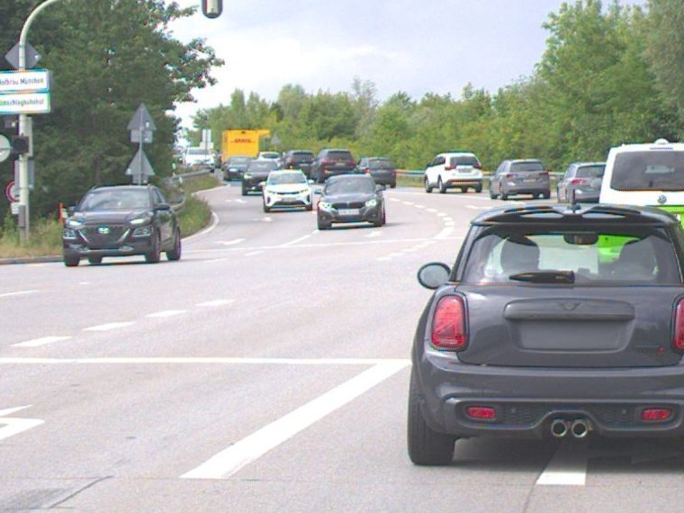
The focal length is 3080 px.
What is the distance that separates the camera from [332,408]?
68.0 ft

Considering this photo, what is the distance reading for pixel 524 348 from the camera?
50.9 feet

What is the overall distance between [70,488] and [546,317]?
2513 mm

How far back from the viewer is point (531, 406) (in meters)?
15.5

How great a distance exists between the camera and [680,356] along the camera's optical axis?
15.4 metres

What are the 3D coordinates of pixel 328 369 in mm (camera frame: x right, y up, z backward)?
(-111, -903, -24870)

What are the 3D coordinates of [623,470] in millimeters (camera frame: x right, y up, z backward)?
(1496, -1134, -16403)

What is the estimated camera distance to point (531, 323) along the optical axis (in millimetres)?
15386

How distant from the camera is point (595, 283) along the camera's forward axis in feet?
51.2

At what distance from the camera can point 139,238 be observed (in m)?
59.9

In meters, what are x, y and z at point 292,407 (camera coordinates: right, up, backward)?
(-0.34, -1.01, -20.73)

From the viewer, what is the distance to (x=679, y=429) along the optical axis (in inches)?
606

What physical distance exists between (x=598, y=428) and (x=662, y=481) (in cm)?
42

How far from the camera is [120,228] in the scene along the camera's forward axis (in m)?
60.0
